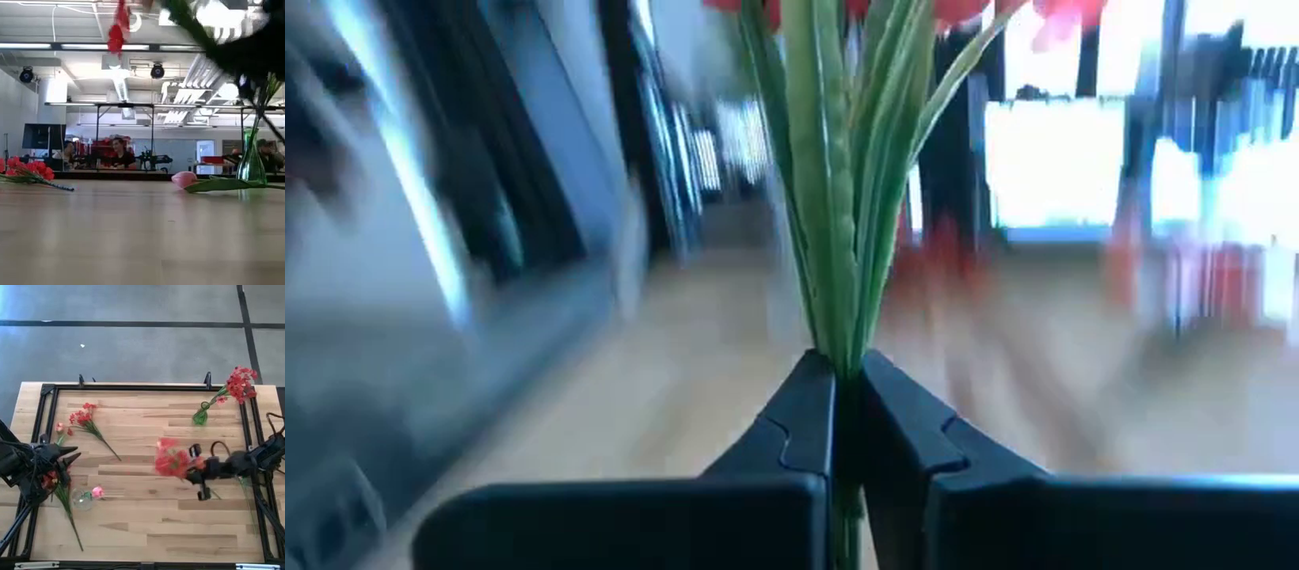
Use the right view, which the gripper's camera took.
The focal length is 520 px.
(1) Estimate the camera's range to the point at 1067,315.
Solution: 50.0cm.
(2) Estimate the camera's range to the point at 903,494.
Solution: 6.7cm.
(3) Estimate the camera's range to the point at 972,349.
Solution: 45.5cm.
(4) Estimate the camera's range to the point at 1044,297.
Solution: 54.3cm.
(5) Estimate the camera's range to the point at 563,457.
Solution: 35.4cm.
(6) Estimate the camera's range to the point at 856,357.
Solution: 10.1cm.
